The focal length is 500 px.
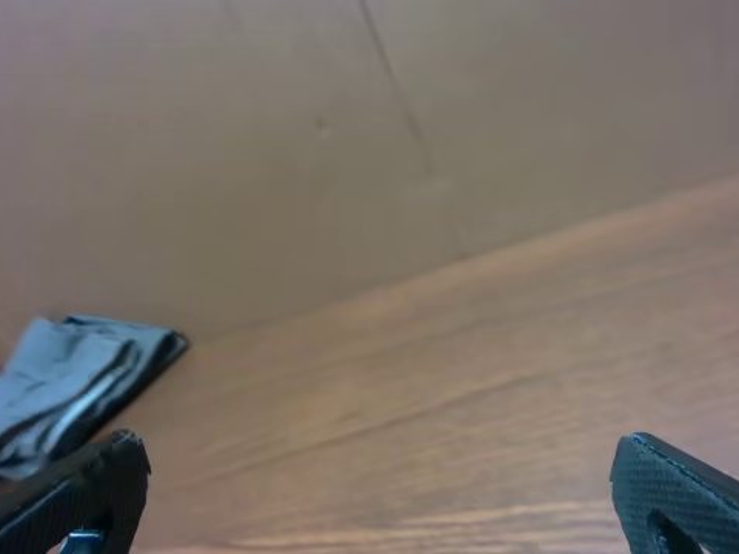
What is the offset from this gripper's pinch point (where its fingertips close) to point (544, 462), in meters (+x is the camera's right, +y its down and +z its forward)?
(0.110, 0.084, 0.221)

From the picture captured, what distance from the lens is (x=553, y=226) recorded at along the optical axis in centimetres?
59.5

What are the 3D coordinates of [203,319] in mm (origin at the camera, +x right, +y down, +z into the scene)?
(-256, 66, 779)

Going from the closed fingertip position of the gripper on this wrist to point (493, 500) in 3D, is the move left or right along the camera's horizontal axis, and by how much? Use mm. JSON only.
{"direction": "right", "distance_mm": 75}

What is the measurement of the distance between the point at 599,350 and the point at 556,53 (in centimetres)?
31.3

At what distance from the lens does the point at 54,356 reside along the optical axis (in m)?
0.77

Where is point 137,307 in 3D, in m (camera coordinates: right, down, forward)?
(-0.366, 0.047, 0.794)

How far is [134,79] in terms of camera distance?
1.979ft

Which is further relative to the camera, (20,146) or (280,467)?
(20,146)

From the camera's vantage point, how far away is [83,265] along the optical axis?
77.0 cm

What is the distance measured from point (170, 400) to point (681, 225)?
637mm

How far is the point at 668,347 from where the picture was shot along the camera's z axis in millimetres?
353

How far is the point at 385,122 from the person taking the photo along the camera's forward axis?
575mm

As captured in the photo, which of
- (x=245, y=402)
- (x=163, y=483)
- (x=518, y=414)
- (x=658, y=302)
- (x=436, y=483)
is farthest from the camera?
(x=245, y=402)

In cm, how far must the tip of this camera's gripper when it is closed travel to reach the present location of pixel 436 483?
27.1

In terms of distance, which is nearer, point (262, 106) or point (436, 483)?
point (436, 483)

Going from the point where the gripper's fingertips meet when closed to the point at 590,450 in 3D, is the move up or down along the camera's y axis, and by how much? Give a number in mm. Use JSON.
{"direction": "down", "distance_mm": 74}

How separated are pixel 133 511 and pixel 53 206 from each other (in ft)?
2.52

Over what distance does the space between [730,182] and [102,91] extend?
0.73m

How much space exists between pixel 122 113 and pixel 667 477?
69.8 cm

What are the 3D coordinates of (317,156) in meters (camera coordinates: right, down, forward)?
(-0.062, -0.147, 0.610)

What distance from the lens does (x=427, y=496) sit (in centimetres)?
33.4

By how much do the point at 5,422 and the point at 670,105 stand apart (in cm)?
84.7

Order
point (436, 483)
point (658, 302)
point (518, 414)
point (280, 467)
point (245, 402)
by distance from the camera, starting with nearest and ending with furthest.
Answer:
point (436, 483), point (518, 414), point (658, 302), point (280, 467), point (245, 402)

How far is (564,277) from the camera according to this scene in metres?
0.50

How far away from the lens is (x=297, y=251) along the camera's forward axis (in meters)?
0.68

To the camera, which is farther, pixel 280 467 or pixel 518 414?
pixel 280 467
